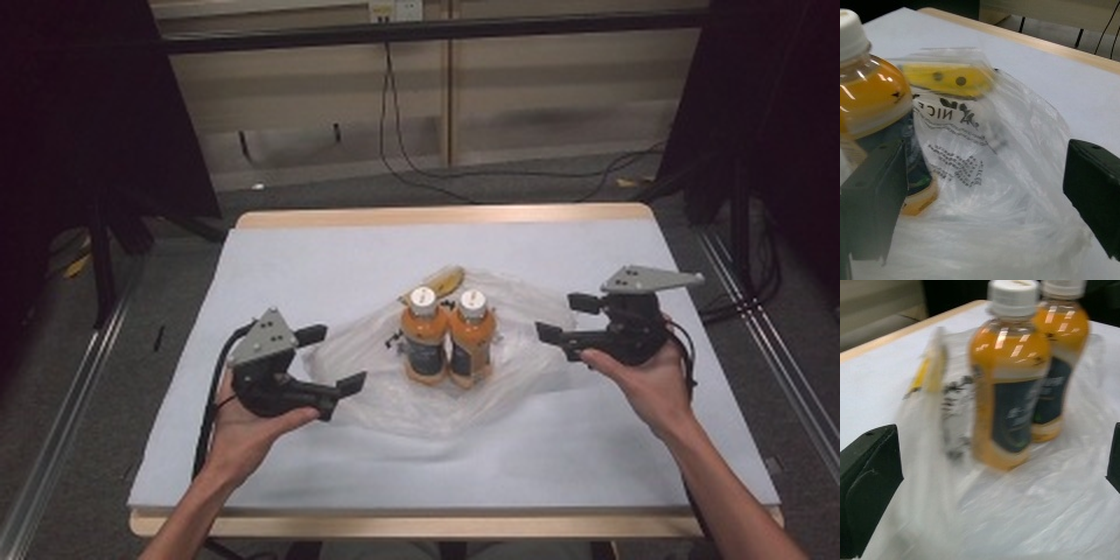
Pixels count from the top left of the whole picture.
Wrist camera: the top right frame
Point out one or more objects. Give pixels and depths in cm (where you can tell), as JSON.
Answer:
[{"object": "bag", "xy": [996, 169], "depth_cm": 24.2}, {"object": "bottles", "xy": [862, 105], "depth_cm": 13.7}, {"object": "banana", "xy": [950, 80]}]

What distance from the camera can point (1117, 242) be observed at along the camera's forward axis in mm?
75

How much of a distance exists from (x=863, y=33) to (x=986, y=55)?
311mm

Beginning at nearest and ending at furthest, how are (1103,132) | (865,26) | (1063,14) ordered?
1. (1103,132)
2. (865,26)
3. (1063,14)

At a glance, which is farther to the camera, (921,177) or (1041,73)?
(1041,73)

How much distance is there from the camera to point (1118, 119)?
0.300 metres

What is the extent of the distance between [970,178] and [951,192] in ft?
0.071

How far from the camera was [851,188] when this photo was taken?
0.064 m

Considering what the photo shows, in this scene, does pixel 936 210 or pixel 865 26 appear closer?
pixel 936 210

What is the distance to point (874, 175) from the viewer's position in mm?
71

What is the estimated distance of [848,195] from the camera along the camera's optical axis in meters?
0.064

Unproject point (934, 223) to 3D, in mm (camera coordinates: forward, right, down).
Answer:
(205, -38, 68)

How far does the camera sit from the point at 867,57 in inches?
5.38

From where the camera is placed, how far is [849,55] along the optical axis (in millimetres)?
127

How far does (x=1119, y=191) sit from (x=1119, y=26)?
1.587 meters

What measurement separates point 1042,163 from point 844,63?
185 mm

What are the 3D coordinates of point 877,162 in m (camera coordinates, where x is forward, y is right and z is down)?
(0.079, -0.033, 0.007)

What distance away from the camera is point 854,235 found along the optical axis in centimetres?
6.8
